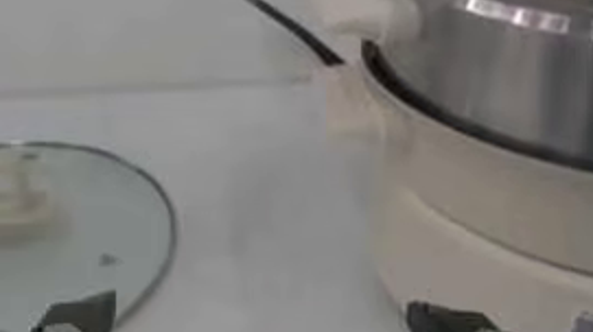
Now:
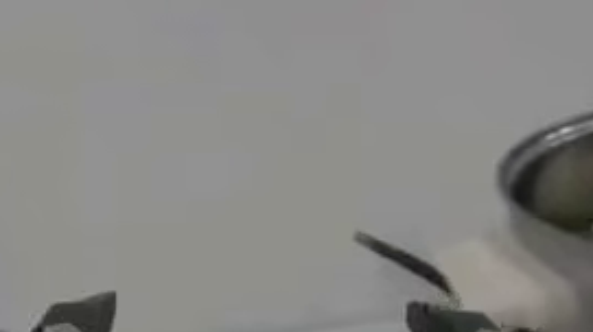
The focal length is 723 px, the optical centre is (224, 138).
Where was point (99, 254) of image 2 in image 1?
out of view
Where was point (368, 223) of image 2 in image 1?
out of view
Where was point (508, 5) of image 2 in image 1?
out of view
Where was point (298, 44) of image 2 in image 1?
out of view
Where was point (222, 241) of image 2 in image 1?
out of view
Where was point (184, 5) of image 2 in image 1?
out of view
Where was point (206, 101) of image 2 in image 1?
out of view
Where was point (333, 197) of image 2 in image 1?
out of view
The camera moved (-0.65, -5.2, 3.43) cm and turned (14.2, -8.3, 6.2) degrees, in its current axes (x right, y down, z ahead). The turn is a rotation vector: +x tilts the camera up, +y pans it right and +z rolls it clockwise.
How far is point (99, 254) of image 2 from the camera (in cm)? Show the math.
Match in image 1: out of view, so can't triangulate
Depth ≈ 67.1 cm
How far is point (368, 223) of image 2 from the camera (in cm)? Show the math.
Match in image 1: out of view, so can't triangulate
Depth ≈ 65.4 cm
